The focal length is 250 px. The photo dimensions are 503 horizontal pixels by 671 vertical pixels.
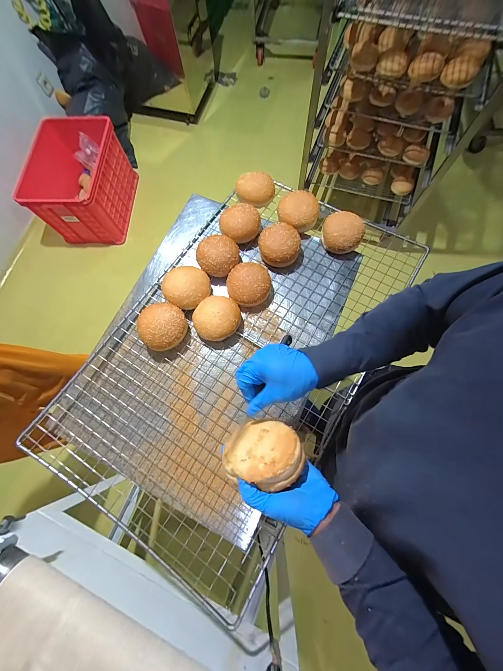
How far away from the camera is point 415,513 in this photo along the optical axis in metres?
0.239

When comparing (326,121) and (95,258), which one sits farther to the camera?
(95,258)

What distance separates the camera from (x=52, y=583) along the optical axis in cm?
39.8

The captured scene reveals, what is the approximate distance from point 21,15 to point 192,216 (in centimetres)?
179.6

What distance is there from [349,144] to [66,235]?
1684mm

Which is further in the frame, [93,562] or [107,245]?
[107,245]

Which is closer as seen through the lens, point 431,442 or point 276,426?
point 431,442

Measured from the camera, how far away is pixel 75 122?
59.49 inches

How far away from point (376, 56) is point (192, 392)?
130.3 centimetres

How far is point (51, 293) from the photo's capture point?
6.000ft

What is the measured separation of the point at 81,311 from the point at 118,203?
921 millimetres

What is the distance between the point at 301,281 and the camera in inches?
24.74

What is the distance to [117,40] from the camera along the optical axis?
160.8cm

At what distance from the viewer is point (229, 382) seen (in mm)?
560

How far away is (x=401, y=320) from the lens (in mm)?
350

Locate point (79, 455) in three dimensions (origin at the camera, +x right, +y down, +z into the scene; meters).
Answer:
(-0.352, 0.245, 0.518)

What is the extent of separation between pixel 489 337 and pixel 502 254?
2002 millimetres

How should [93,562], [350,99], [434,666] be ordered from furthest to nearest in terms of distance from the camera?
[350,99] → [93,562] → [434,666]

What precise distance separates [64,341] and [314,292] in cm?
213.6

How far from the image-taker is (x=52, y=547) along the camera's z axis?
53.8 centimetres

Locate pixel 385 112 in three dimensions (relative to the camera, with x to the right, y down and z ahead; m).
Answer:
(0.545, -0.904, 1.029)

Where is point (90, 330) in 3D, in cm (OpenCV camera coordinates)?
(-133.6, -4.3, 211.0)

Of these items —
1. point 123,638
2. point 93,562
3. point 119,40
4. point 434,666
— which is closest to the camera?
point 434,666
